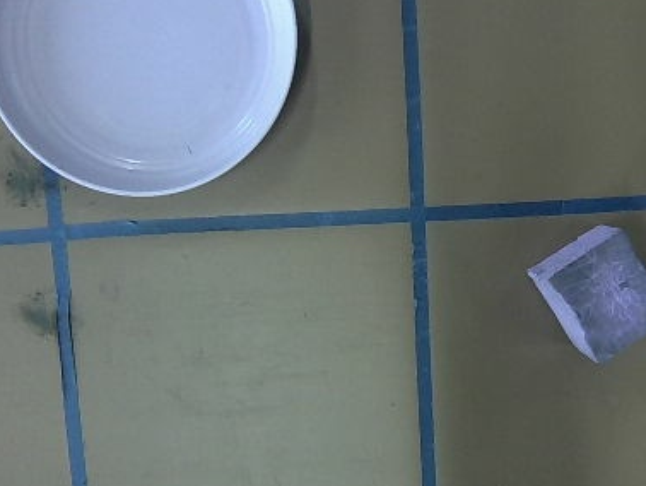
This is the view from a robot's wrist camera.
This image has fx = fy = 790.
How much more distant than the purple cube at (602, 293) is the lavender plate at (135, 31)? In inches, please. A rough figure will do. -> That's about 3 inches.
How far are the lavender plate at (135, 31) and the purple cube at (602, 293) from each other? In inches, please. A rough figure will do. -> They're about 13 inches apart.
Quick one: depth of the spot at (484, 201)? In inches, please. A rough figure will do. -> Roughly 21 inches from the viewpoint.
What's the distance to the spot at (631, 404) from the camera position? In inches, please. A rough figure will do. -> It's roughly 21 inches from the lens.
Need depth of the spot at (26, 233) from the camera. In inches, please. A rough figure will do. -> 22 inches, roughly.
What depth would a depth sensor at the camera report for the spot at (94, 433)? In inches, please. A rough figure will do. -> About 22 inches from the camera.
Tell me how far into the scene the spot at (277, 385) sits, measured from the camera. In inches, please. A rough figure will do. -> I'd say 21 inches.
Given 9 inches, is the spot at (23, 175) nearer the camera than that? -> No.
